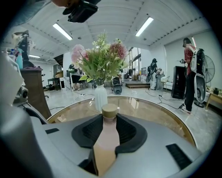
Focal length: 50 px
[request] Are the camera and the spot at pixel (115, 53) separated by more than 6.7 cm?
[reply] Yes
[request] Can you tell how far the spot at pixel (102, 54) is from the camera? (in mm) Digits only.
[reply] 167
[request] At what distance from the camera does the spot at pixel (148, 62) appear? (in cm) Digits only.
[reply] 310.3
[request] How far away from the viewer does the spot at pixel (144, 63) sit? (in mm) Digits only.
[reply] 3467
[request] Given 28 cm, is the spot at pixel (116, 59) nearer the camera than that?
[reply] Yes
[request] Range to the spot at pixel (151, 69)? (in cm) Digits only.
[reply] 203.4
